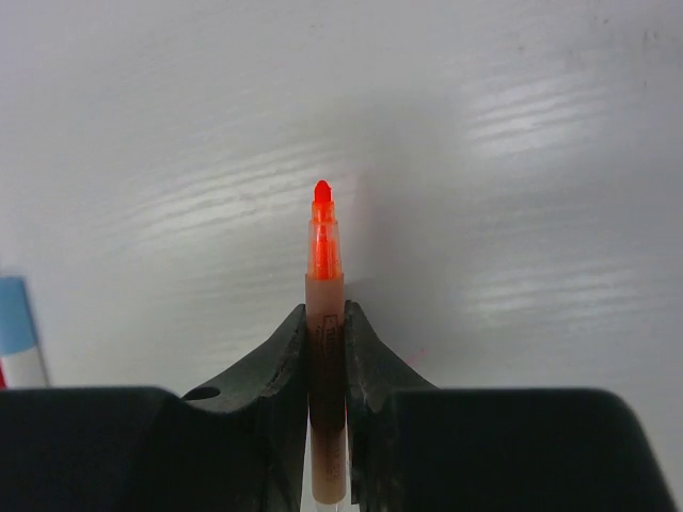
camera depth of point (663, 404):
14.2 cm
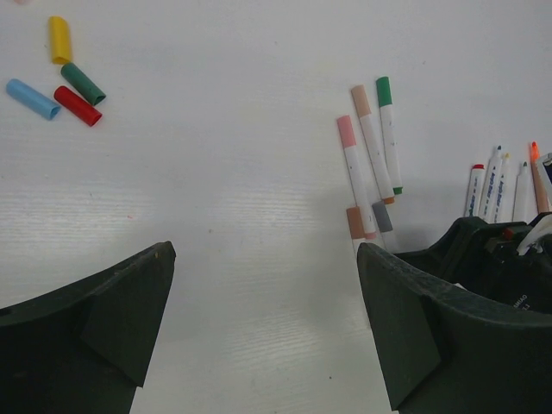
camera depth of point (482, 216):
38.9 cm
